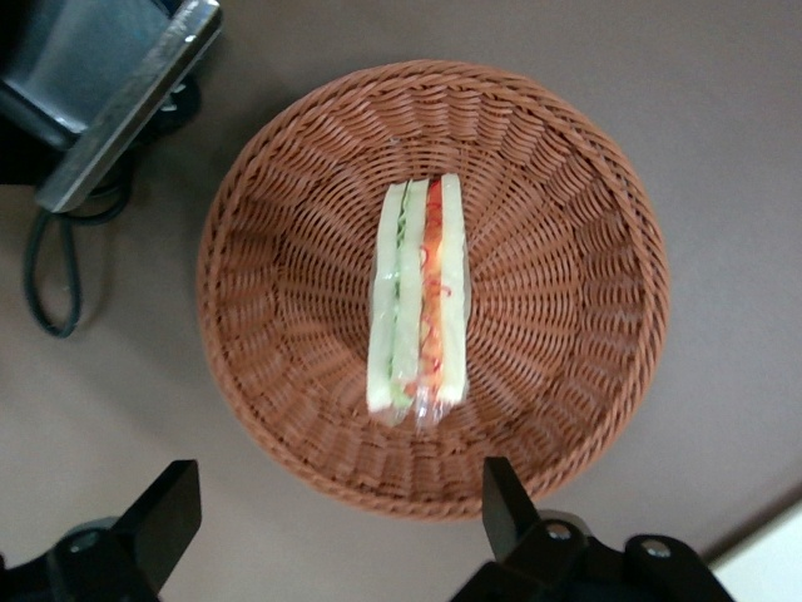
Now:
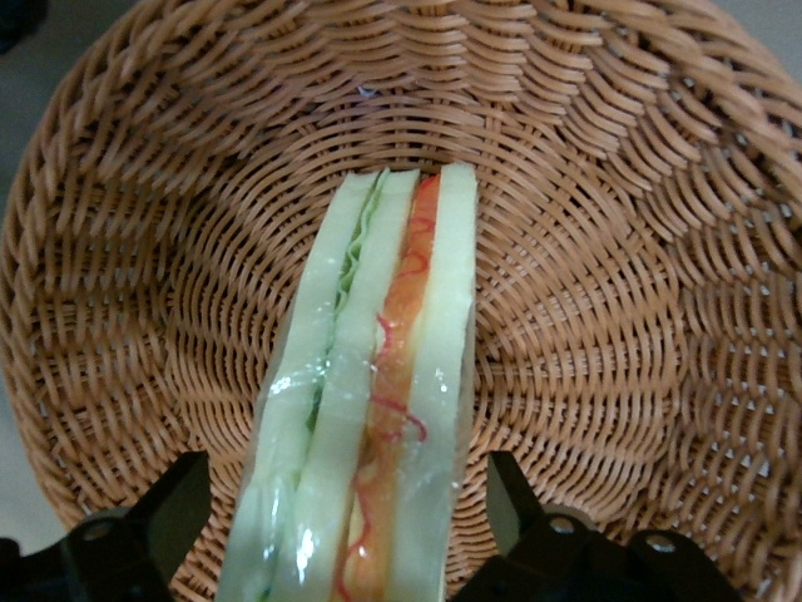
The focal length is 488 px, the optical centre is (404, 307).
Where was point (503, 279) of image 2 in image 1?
[478, 233]
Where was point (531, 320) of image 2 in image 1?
[496, 255]
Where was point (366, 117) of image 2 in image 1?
[395, 153]
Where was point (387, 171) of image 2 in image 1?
[411, 181]
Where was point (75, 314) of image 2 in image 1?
[236, 278]
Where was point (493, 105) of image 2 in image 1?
[463, 142]
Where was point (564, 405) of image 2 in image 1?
[519, 302]
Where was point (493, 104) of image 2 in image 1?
[463, 142]
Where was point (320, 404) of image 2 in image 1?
[400, 287]
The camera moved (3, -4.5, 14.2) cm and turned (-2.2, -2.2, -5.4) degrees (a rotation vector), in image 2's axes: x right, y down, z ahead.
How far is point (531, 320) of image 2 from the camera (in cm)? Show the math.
Same point in image 1: (496, 255)
Lens distortion: small
Without the rotation = (496, 255) rotated by (2.2, 2.2, 5.4) degrees = (521, 245)
Shift in y = 245 - 320 = -75 px
Pixels from centre = 245 - 307 = -62 px
Depth = (focal length * move down - pixels from centre * move ahead) / shift = (488 * (-4.5) - (-62) * 14.2) / (-75) = (-2196 - (-880.4)) / (-75) = -1315.6 / (-75) = 17.5 cm
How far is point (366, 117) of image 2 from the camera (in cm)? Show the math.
Same point in image 1: (395, 153)
Lens distortion: small
Without the rotation = (395, 153) rotated by (2.2, 2.2, 5.4) degrees = (429, 133)
Shift in x = 429 - 366 = 63 px
Pixels from centre = 429 - 404 = 25 px
Depth = (focal length * move right - pixels from centre * move ahead) / shift = (488 * 3 - 25 * 14.2) / 63 = (1464 - 355) / 63 = 1109 / 63 = 17.6 cm
